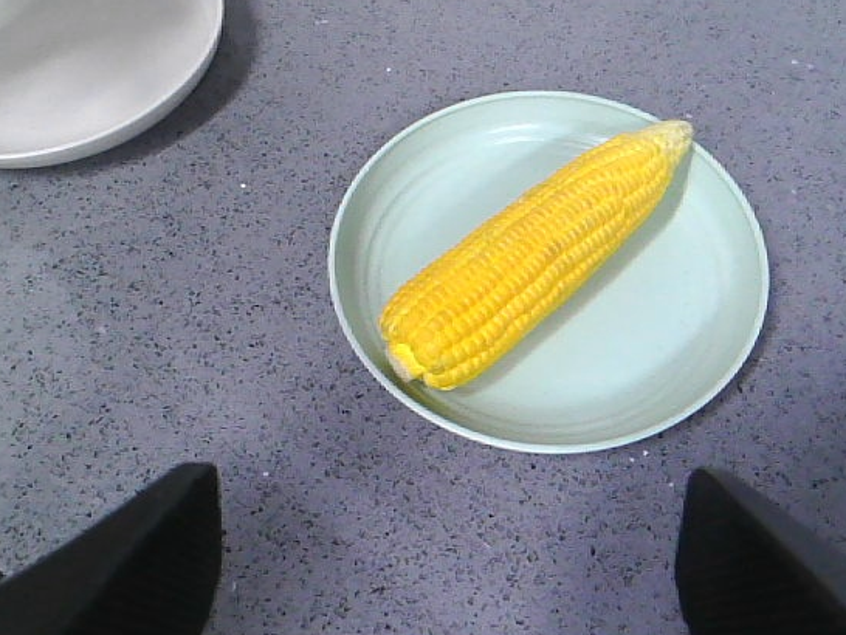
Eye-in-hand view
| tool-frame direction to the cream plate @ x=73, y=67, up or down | up |
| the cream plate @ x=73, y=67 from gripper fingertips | 390 mm |
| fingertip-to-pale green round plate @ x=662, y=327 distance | 220 mm |
